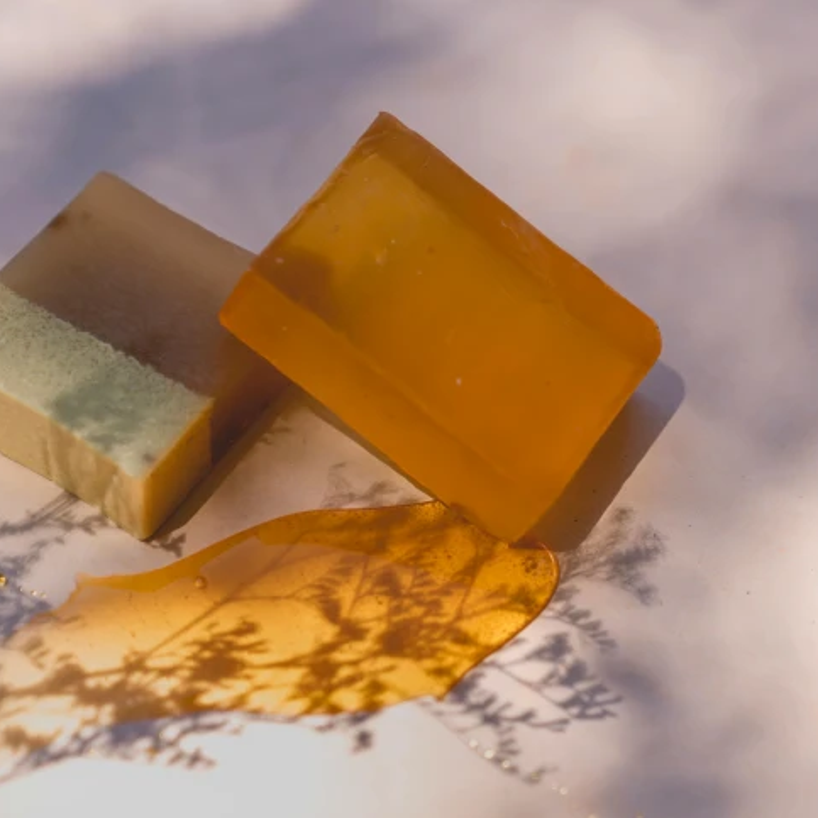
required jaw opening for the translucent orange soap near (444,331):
5.4 centimetres.
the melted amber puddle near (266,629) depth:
44.2 centimetres.
